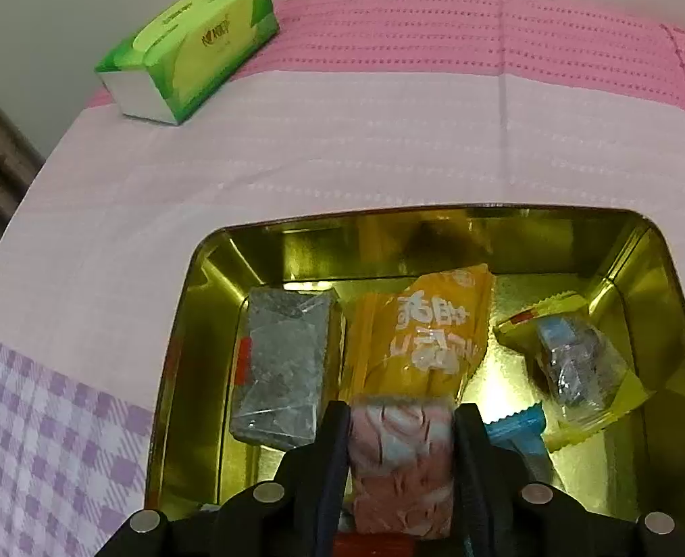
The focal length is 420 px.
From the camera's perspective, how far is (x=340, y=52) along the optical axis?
28.5 cm

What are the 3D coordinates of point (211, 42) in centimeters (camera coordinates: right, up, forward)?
(-10.5, 17.8, 27.0)

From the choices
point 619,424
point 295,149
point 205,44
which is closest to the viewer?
point 619,424

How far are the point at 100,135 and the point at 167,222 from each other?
0.578 feet

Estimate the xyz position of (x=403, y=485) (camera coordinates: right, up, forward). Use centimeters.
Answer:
(1.6, -5.8, 10.6)

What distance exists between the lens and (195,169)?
25.0cm

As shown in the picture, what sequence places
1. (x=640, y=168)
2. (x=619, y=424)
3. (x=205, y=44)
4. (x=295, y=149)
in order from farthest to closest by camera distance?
(x=205, y=44)
(x=295, y=149)
(x=640, y=168)
(x=619, y=424)

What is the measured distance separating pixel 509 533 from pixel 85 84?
29.21 inches

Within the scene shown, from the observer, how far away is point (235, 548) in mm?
61

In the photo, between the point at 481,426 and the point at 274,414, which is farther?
the point at 274,414

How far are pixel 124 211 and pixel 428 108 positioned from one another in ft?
0.671

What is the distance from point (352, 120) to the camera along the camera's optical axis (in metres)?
0.238

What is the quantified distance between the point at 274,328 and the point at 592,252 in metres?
0.125

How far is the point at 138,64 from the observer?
0.242 metres

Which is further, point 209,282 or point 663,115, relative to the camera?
point 663,115

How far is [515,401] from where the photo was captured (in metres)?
0.143

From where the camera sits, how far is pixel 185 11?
10.46 inches

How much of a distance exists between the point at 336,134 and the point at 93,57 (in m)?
0.505

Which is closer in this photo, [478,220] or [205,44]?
[478,220]

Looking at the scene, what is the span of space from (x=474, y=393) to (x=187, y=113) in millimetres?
275

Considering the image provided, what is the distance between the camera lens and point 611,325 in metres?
0.145

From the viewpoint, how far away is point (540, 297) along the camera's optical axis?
0.519 ft

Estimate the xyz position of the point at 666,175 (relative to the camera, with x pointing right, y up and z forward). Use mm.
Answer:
(175, 61, 173)
